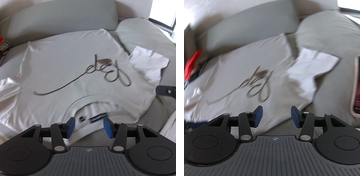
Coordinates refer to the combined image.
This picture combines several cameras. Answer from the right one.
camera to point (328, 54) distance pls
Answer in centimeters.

approx. 25.3 cm

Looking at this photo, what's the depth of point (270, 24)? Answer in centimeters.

approx. 50.9 cm

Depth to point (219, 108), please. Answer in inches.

approx. 12.1 in

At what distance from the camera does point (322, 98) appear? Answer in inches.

approx. 8.4 in

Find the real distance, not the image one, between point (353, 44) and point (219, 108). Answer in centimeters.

approx. 48.1 cm

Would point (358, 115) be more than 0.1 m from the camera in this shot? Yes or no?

yes

